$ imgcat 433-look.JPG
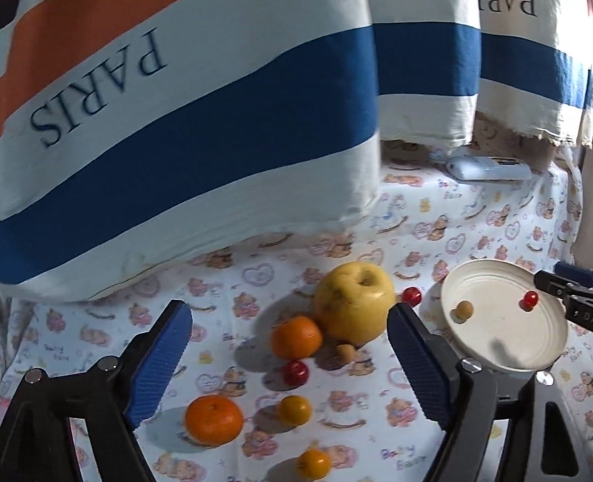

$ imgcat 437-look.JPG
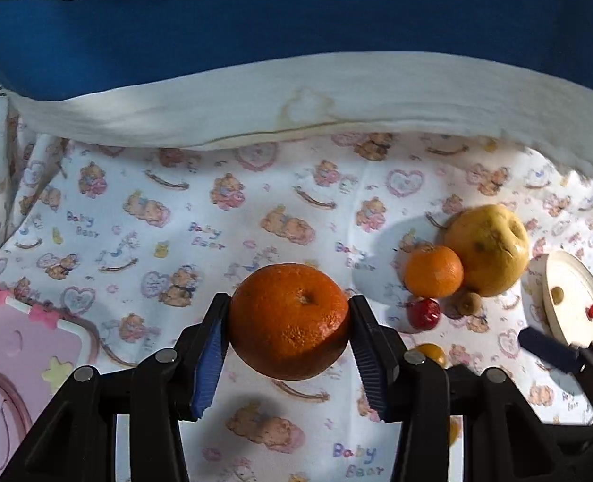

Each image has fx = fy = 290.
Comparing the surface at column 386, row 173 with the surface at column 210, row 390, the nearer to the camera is the surface at column 210, row 390.
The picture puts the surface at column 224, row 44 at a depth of 4 in.
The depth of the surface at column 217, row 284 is 9 in.
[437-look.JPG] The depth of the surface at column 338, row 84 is 5 in.
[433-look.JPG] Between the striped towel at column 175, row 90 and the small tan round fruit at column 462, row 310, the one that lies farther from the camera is the small tan round fruit.
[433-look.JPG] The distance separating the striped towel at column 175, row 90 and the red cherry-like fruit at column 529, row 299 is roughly 18 in.
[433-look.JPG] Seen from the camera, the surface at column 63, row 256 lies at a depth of 8 in.
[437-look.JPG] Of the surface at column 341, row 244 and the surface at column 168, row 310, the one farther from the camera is the surface at column 341, row 244.
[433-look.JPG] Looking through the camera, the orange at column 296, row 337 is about 10 in away.
